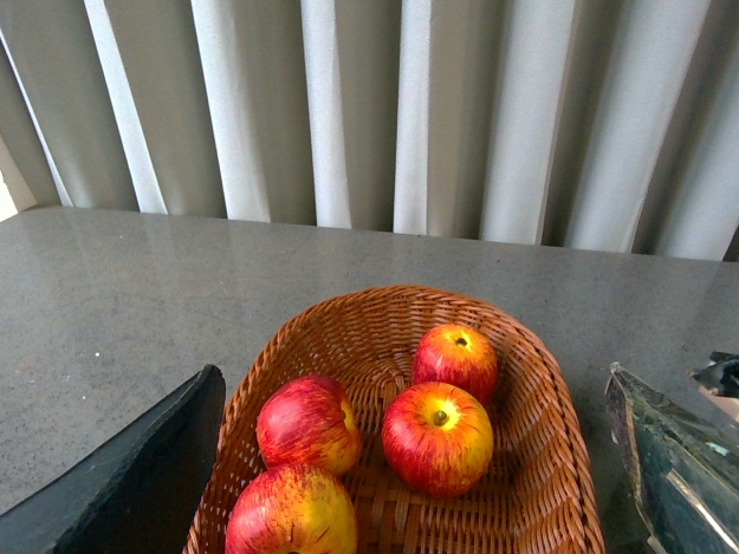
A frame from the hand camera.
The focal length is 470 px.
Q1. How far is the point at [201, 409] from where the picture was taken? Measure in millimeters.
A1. Estimated at 86 mm.

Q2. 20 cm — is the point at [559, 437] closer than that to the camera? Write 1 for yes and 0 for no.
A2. 0

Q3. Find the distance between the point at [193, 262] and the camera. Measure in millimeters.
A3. About 645 mm.

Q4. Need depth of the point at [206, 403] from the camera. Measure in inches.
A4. The point at [206, 403] sits about 3.5 in away.

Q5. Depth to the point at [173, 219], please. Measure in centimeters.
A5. Around 76.8 cm.

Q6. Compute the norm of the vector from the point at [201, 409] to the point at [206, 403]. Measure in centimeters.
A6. Approximately 0.2 cm.

